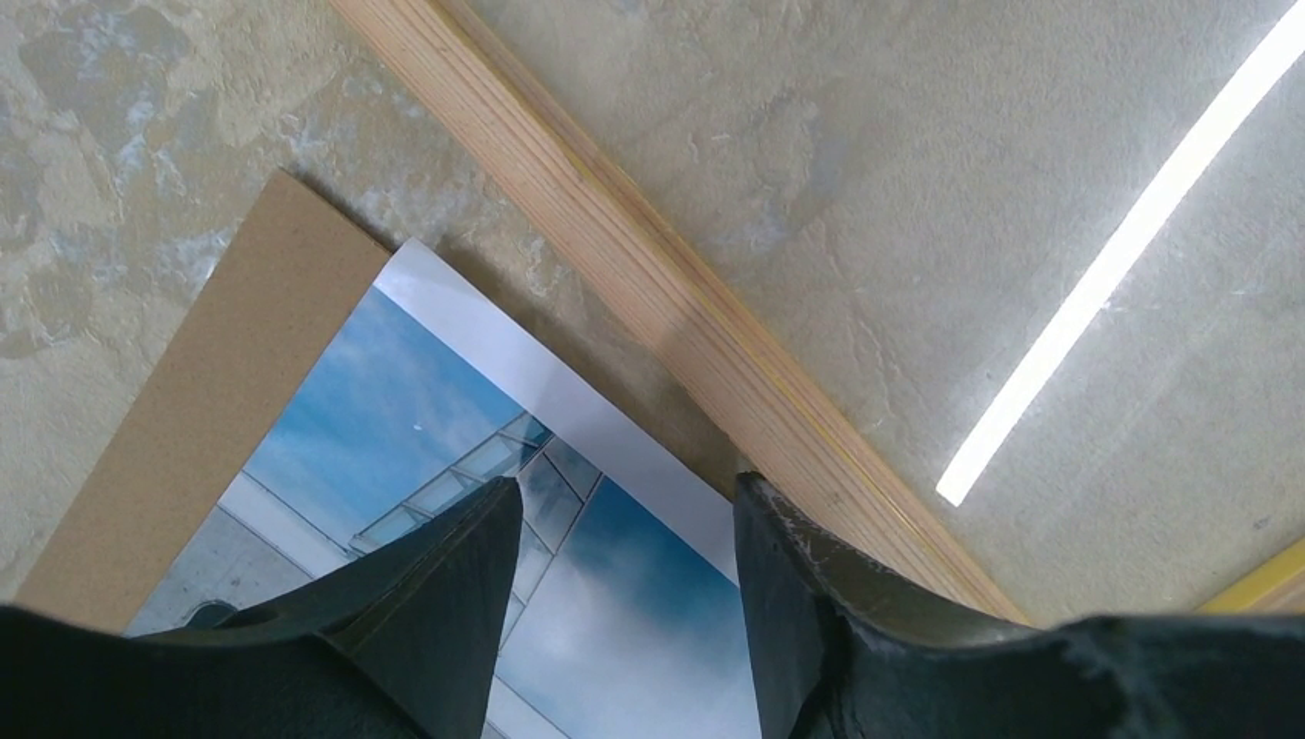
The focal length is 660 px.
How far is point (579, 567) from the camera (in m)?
0.16
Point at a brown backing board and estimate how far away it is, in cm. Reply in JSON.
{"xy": [300, 262], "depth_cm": 15.7}
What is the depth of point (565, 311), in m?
0.15
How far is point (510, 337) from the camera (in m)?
0.15
